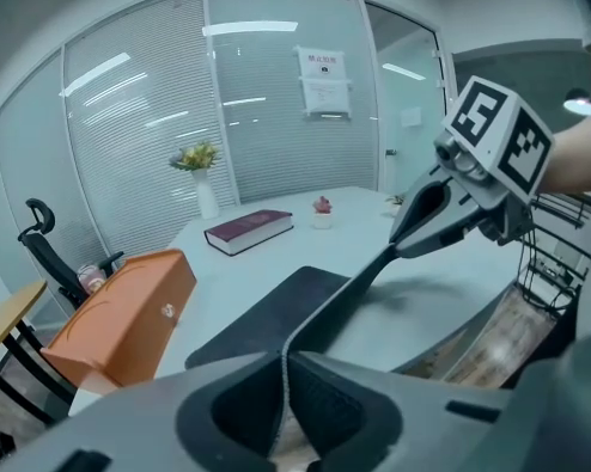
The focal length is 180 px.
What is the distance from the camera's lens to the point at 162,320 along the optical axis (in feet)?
0.632

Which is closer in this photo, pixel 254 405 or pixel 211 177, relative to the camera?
pixel 254 405

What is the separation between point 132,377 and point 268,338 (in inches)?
6.38

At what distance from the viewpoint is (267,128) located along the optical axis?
1.062m

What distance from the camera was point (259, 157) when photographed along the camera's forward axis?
1.108 metres

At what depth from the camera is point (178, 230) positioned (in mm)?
1096

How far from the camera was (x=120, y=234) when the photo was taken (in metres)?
0.964

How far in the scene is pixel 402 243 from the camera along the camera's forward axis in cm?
18.4

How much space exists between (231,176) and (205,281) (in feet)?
3.016

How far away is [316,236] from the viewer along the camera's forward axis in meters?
0.473

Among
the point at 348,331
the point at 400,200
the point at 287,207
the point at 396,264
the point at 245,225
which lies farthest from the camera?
the point at 287,207

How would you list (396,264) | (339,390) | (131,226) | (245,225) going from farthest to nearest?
(131,226)
(245,225)
(396,264)
(339,390)

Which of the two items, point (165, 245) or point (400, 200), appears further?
point (165, 245)

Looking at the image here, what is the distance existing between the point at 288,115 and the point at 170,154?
2.525ft

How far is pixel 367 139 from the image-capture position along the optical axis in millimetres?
1246

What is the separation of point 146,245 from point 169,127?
803 millimetres

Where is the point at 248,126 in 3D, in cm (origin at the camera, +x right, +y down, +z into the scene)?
(-28.0, -68.6, 102.8)

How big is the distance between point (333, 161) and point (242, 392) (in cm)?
135.1

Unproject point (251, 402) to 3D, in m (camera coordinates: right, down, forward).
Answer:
(-0.020, 0.079, 0.063)

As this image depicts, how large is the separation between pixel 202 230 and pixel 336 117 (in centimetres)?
112.4

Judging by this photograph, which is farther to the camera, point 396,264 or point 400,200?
point 400,200

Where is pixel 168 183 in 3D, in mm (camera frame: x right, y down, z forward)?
(-795, -356, 990)

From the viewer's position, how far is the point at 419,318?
0.195 m
